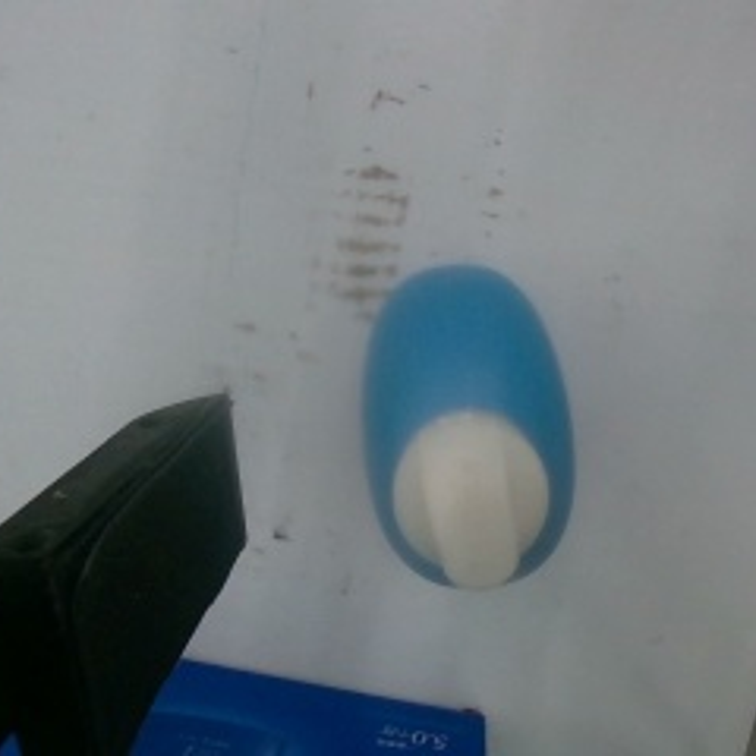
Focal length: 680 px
Width of the white cap please. (in inches)
approximately 1.3 in

Please report the distance between the lens and the blue bottle. (in inches)
approximately 5.8 in

